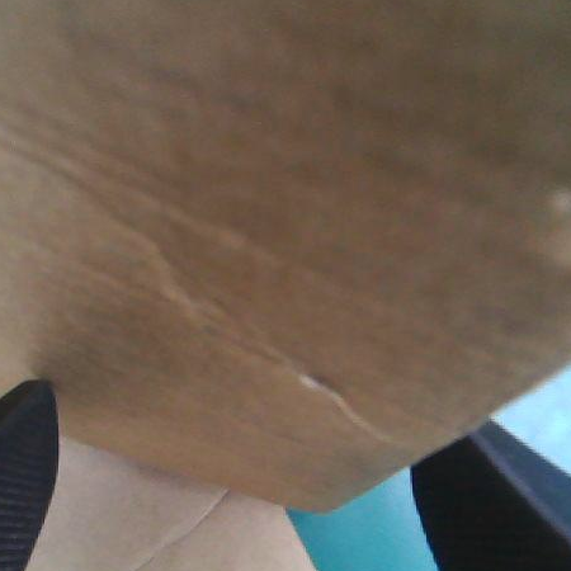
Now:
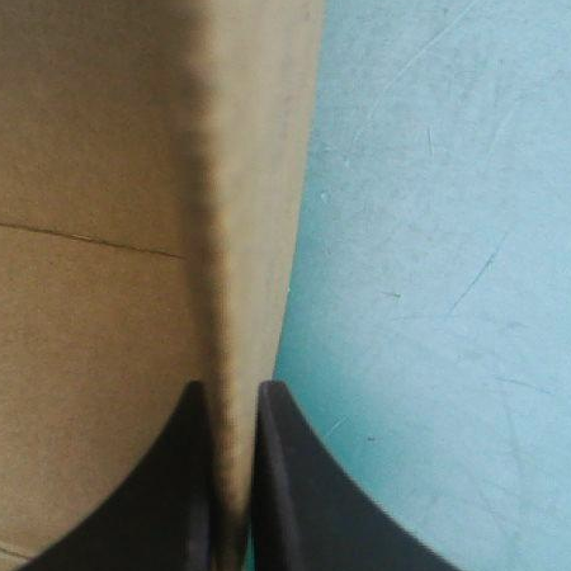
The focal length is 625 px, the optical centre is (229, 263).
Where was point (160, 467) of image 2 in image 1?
on the gripper
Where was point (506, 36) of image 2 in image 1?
out of view
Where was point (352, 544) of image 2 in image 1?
on the gripper
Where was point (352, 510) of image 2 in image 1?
on the gripper
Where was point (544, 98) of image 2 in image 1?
out of view
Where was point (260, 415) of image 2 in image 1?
on the gripper
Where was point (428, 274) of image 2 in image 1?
out of view
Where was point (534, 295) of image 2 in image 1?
out of view
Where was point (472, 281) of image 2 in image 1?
out of view
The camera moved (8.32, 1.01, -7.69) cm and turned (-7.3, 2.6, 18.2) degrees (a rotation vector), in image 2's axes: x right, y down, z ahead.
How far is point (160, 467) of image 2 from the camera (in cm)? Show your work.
Same point in image 1: it moves with the camera, so can't triangulate
Estimated depth ≈ 8.7 cm
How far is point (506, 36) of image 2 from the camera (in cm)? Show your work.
Same point in image 1: out of view, so can't triangulate
Estimated depth ≈ 25.7 cm
